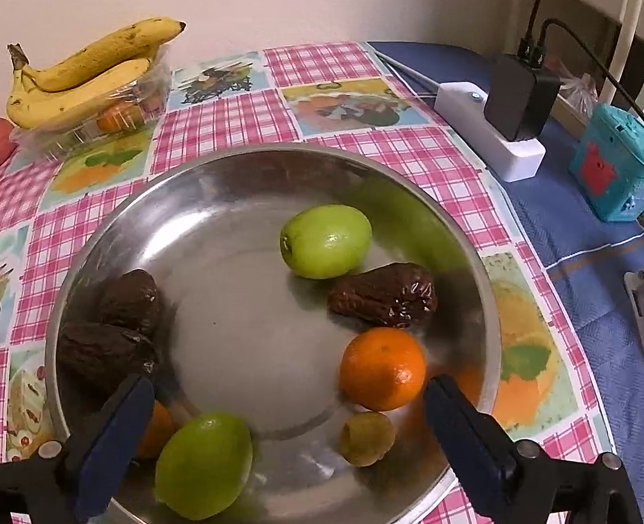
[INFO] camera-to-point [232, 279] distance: 195 mm.
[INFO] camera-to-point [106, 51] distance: 248 mm.
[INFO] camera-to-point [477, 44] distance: 437 mm.
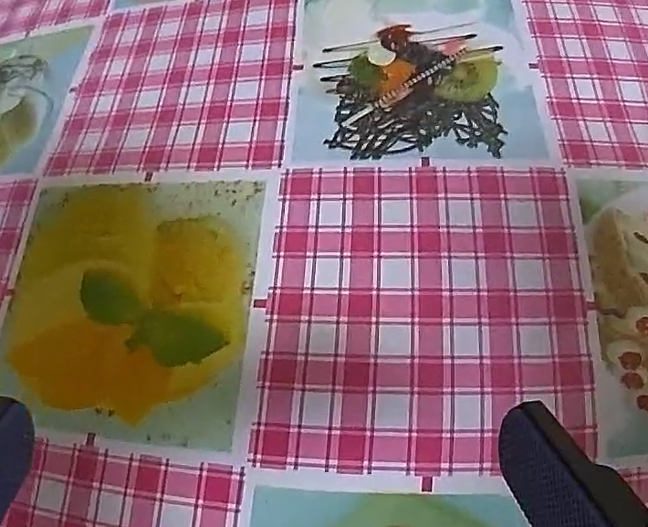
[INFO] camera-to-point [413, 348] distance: 198 mm.
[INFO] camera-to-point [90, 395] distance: 200 mm.
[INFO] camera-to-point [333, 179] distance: 233 mm.
